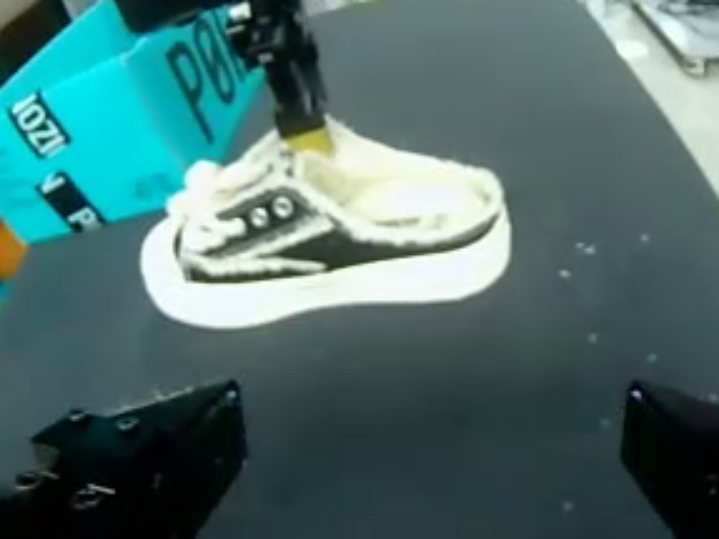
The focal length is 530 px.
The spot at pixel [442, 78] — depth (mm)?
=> ~502 millimetres
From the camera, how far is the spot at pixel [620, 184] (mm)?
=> ~335 millimetres
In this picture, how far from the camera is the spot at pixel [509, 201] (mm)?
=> ~359 millimetres
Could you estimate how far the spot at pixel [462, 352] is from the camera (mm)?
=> ~294 millimetres
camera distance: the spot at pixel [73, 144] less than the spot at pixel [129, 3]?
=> no
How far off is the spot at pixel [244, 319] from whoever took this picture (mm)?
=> ~360 millimetres
